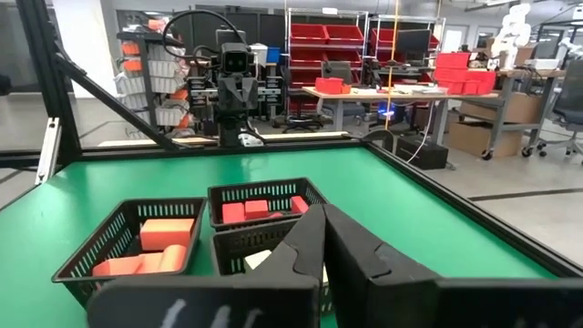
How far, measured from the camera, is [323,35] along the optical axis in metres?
3.209

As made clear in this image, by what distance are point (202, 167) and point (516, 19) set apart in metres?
3.515

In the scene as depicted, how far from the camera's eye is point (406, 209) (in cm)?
48.9

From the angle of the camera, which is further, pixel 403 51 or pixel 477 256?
pixel 403 51

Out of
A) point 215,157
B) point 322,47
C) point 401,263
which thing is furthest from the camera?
point 322,47

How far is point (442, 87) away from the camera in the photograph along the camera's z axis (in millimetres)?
2805

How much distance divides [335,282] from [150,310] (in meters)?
0.059

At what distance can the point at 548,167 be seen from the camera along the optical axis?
2.998 metres

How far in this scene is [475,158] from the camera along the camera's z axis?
312.4 centimetres

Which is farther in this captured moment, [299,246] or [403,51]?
[403,51]

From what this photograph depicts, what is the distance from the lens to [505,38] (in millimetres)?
2929

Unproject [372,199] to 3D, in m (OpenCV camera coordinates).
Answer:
(0.137, 0.059, 0.519)

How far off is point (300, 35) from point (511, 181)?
2525 millimetres

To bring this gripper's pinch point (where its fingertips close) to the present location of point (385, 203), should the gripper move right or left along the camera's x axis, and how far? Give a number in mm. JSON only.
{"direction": "right", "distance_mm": 146}

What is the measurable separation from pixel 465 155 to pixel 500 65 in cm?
97.8

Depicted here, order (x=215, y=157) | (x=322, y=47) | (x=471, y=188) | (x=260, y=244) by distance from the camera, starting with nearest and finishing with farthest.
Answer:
1. (x=260, y=244)
2. (x=215, y=157)
3. (x=471, y=188)
4. (x=322, y=47)

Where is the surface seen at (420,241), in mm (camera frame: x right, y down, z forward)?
(173, 104, 403)

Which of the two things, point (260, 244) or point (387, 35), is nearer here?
point (260, 244)

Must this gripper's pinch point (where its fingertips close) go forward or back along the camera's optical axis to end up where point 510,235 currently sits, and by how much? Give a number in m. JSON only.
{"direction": "forward", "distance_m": 0.279}

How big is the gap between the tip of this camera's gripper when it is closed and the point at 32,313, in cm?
36.6

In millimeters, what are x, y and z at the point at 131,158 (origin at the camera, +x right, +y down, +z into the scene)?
(-385, -18, 689)

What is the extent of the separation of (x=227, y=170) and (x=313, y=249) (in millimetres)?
588

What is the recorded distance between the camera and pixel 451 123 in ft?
11.507

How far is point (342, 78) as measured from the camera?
2.666 meters

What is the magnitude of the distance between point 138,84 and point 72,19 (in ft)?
9.850

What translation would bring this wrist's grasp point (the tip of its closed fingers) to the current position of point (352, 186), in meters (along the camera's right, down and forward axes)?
(0.102, 0.020, 0.459)

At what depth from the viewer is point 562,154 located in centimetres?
340.0
